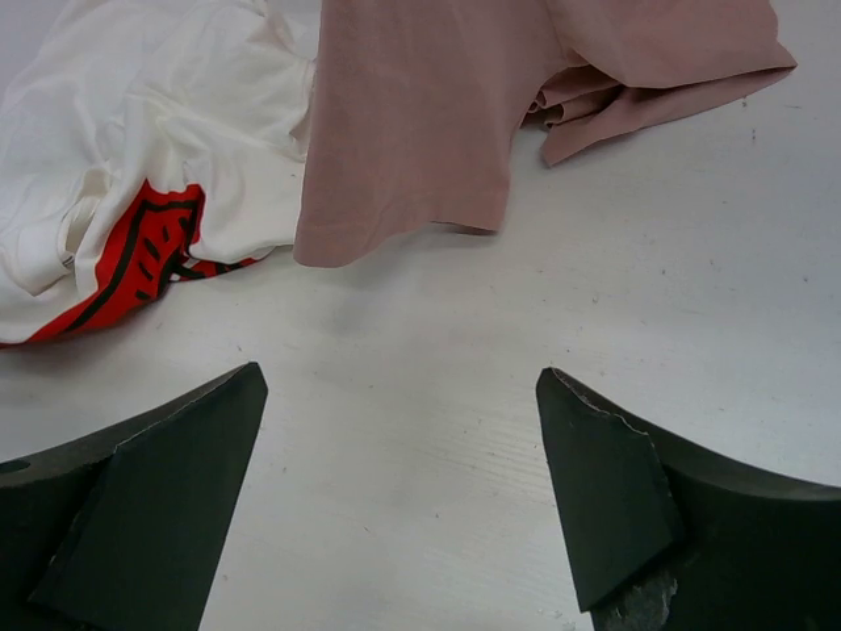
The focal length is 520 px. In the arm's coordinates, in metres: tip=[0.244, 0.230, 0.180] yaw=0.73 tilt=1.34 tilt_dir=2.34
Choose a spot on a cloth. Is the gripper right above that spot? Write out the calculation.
Cloth: at (427, 84)
Spot straight below the gripper: (456, 475)
Offset right in the picture ≈ 0.006 m (as if seen from straight overhead; perspective puts the point's pixel left of the landing spot)
Offset up in the picture ≈ 0.143 m
Picture right, in the arm's axes = (cos(yaw), sin(yaw)) = (cos(0.73), sin(0.73)) = (0.745, 0.667)
Picture up, in the arm's axes = (-sin(yaw), cos(yaw)) = (-0.667, 0.745)
Move = offset right × picture right + offset up × picture up = 0.006 × (0.745, 0.667) + 0.143 × (-0.667, 0.745) = (-0.091, 0.111) m
New position = tip + move = (0.244, 0.230) + (-0.091, 0.111) = (0.153, 0.341) m
Distance to move = √((-0.091)² + 0.111²) = 0.144 m
Lined up (within 0.02 m)? 0.144 ≥ 0.02, so no
